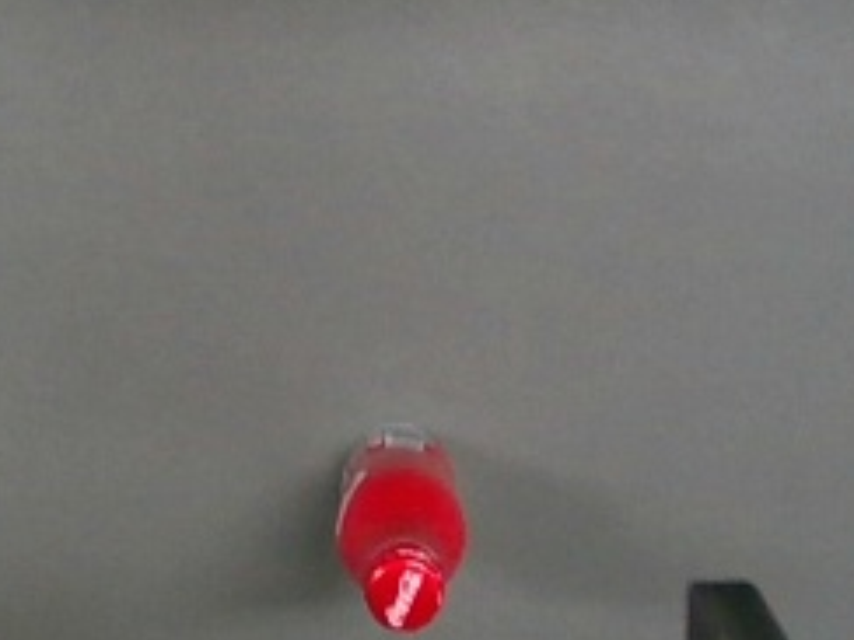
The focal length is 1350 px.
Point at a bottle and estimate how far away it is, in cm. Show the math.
Location: (400, 526)
Endpoints: (337, 529), (467, 529)
Size in the image = 467 - 337 = 130 px
True size ~ 5.0 cm
Depth = focal length * true size / size in the image = 1350 * 5.0 / 130 = 51.9 cm
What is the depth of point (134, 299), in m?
0.649
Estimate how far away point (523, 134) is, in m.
0.652
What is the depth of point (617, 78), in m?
0.653
